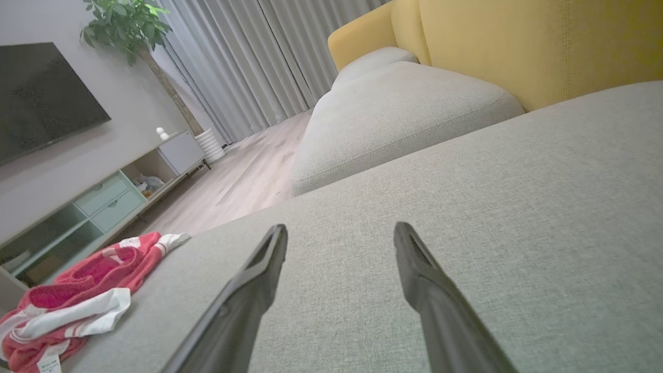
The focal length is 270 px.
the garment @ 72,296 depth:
366 mm
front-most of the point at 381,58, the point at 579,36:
the point at 579,36
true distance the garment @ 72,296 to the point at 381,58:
1975 mm
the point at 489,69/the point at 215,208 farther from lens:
the point at 215,208
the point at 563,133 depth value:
296 mm
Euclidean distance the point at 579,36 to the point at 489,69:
295 mm
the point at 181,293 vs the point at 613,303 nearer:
the point at 613,303
